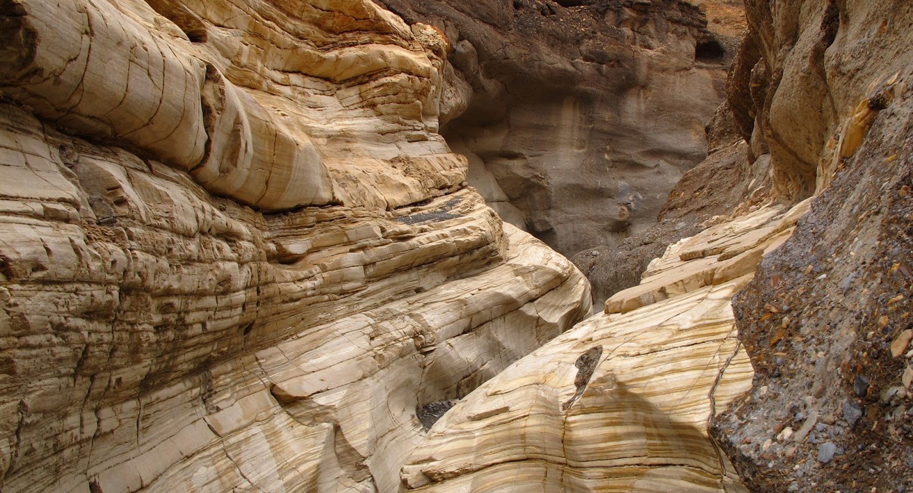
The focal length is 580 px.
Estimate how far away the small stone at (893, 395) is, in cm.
225.2
